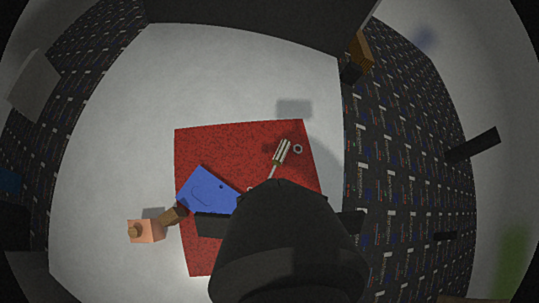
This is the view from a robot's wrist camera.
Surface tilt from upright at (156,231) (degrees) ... 1°
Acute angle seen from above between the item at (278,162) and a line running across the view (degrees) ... 65°
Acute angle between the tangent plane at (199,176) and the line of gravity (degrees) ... 90°
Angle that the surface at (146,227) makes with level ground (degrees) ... 2°
